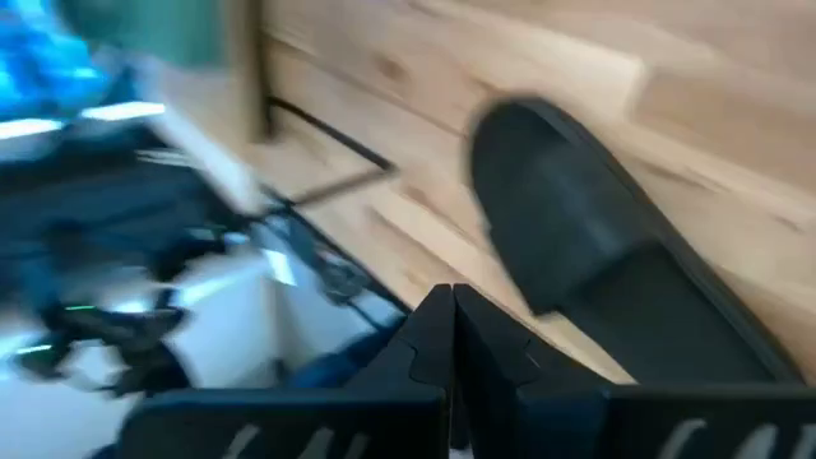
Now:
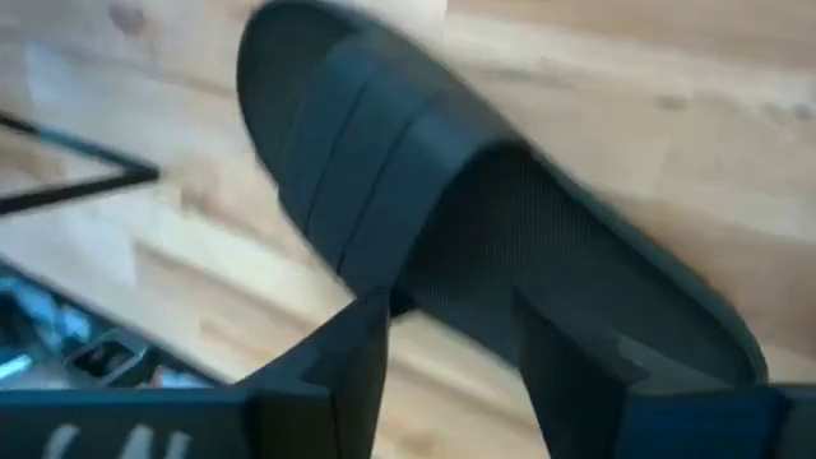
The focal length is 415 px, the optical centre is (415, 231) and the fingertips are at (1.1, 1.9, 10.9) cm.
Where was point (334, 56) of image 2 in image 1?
[545, 165]
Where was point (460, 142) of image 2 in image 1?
[617, 241]
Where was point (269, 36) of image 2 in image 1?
[500, 127]
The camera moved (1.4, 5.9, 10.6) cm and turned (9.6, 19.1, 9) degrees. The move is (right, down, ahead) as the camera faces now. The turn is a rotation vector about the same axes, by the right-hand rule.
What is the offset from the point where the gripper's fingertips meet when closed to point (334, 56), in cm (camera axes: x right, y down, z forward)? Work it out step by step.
Match in image 1: (545, 165)
Lens distortion: small
Without the rotation = (545, 165) rotated by (-9.6, -19.1, -9) degrees = (396, 229)
Shift in y = 229 − 56 = 173 px
Pixels from centre = 229 − 231 = -2 px
Depth = (focal length × move down − pixels from centre × move ahead) / shift = (415 × 5.9 − (-2) × 10.6) / 173 = (2448.5 − (-21.2)) / 173 = 2469.7 / 173 = 14.3 cm
Right of the camera = (x − centre x) × depth / focal length = (334 − 415) × 14.3 / 415 = -2.8 cm
Down from the camera = (y − centre y) × depth / focal length = (56 − 231) × 14.3 / 415 = -6.0 cm
From the fingertips = (right, down, depth) − fingertips = (-2.8, -6.0, 14.3) − (1.1, 1.9, 10.9) = (-3.9, -7.9, 3.4) cm
Would closing now pinch that exact spot? no
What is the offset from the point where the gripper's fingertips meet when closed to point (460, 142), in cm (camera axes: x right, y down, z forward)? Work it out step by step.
Match in image 1: (617, 241)
Lens distortion: small
Without the rotation = (617, 241) rotated by (-9.6, -19.1, -9) degrees = (471, 288)
Shift in y = 288 − 142 = 146 px
Pixels from centre = 288 − 231 = 57 px
Depth = (focal length × move down − pixels from centre × move ahead) / shift = (415 × 5.9 − 57 × 10.6) / 146 = (2448.5 − 604.2) / 146 = 1844.3 / 146 = 12.6 cm
Right of the camera = (x − centre x) × depth / focal length = (460 − 415) × 12.6 / 415 = 1.4 cm
Down from the camera = (y − centre y) × depth / focal length = (142 − 231) × 12.6 / 415 = -2.7 cm
From the fingertips = (right, down, depth) − fingertips = (1.4, -2.7, 12.6) − (1.1, 1.9, 10.9) = (0.3, -4.6, 1.7) cm
Would closing now pinch that exact spot? no
